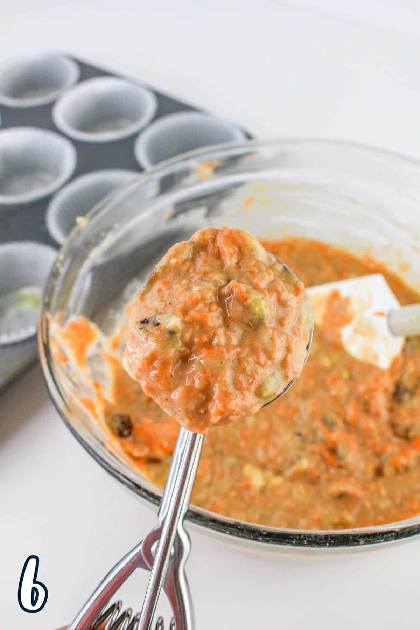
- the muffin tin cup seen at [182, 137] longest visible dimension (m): 0.063
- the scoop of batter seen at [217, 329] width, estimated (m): 0.062
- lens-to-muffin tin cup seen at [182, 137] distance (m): 0.530
